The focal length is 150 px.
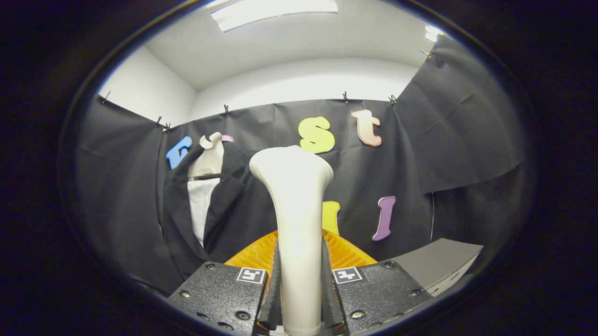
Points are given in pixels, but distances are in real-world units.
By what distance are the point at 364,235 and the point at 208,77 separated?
2.43m

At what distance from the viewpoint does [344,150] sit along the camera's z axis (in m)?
0.77

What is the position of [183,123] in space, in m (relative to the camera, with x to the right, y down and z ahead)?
(-0.899, -0.394, 0.805)

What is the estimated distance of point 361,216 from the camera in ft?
2.25

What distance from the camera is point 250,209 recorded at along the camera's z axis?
0.27 metres

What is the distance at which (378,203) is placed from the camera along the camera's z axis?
69.9 cm

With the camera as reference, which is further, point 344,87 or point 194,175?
point 344,87

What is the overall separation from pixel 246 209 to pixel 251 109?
2.743 feet

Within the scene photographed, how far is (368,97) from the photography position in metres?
1.05

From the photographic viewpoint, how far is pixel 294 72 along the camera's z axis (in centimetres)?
126.0

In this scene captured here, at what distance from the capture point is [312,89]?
114.4 centimetres

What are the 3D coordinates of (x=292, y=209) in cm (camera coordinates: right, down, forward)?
(-0.9, 3.6, 11.4)

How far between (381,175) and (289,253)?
764mm

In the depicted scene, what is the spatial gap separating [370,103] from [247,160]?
90.6cm

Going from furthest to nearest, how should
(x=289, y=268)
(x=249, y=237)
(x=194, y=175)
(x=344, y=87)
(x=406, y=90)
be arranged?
(x=344, y=87) > (x=406, y=90) > (x=194, y=175) > (x=249, y=237) > (x=289, y=268)

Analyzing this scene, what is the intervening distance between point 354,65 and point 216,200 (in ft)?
6.07

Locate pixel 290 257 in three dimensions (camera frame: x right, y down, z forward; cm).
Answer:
(-0.9, 7.4, 9.2)

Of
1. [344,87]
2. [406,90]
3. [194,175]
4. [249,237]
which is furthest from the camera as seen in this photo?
[344,87]

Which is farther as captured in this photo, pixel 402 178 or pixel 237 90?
pixel 237 90

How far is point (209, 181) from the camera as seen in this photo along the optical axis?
0.992 feet

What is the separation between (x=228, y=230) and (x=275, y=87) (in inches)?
56.00

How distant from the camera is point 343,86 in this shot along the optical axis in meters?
1.12

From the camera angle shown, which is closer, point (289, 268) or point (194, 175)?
point (289, 268)
